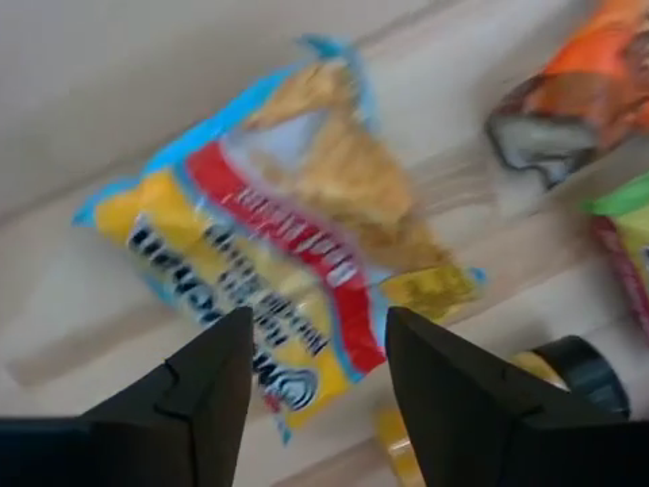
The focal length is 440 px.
am i left of the noodle packet seen at [623, 81]
Format: JSON Answer: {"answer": true}
In image space from the wrist cam, does the gripper go up or down toward the noodle packet seen at [623, 81]? Format: JSON Answer: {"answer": "up"}
